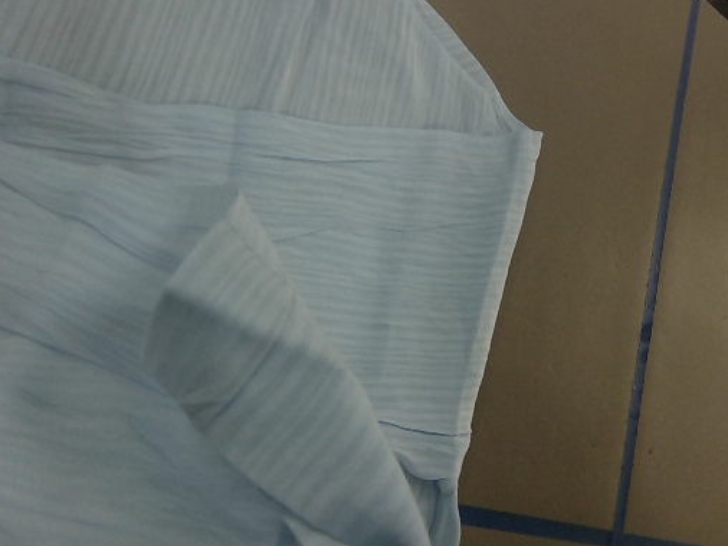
What's farther from the viewpoint: the spot at (55,353) or the spot at (392,244)?
Answer:
spot at (392,244)
How much distance separates the camera from the spot at (10,85), in inches? Leave out the unit.
Answer:
9.7
I need to know which of the spot at (163,372) and the spot at (366,281) is farther from the camera.
Answer:
spot at (366,281)
Find the real distance, not the image one, between the spot at (392,244) and the spot at (524,450). (in inches) Leave out the unit.
Answer:
5.6
